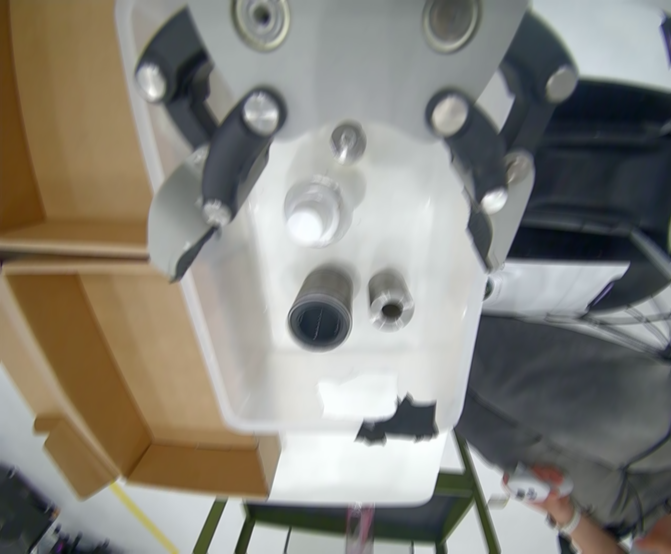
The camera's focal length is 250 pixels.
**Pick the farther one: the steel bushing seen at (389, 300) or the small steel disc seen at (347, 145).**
The steel bushing.

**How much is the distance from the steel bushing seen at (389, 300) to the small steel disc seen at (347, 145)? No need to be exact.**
12 cm.

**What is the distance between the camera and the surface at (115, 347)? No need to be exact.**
30 cm.

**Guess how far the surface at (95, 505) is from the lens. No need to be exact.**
188 cm.

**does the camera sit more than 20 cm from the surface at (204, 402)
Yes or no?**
Yes.

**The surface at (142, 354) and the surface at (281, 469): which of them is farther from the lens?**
The surface at (281, 469).

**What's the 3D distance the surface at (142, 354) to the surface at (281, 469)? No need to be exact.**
28 cm.

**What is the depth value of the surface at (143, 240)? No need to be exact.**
19 cm.

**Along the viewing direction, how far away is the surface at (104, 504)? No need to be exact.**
183 cm.

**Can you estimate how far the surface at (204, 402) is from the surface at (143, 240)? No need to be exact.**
25 cm.

